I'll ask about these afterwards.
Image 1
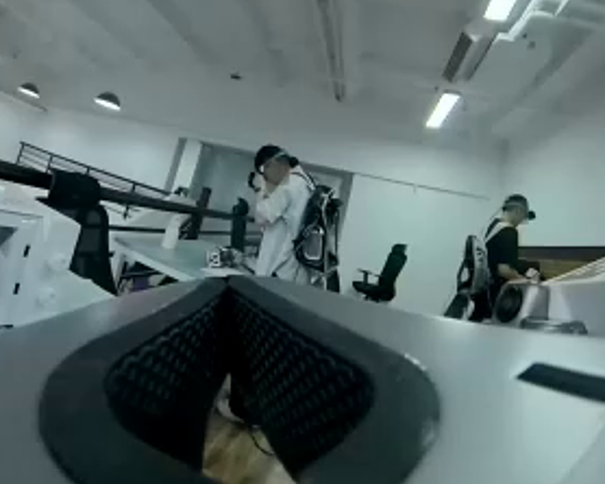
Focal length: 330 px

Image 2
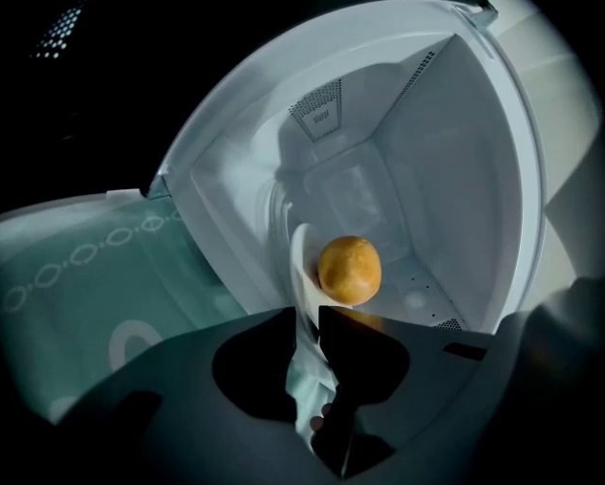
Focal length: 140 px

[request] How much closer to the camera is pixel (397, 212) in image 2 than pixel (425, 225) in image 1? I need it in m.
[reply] 5.49
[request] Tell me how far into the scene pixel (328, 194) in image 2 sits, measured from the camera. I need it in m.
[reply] 0.31
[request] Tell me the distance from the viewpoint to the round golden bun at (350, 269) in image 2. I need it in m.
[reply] 0.12
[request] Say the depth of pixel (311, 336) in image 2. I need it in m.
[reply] 0.10
